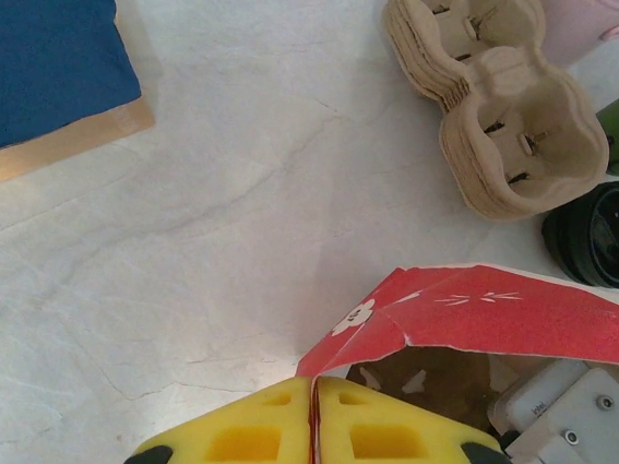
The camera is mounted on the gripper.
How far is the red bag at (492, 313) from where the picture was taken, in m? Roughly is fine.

0.10 m

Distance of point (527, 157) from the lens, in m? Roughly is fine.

0.35 m

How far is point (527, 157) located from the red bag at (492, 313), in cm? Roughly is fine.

30 cm

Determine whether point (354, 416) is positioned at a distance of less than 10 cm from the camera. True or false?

True

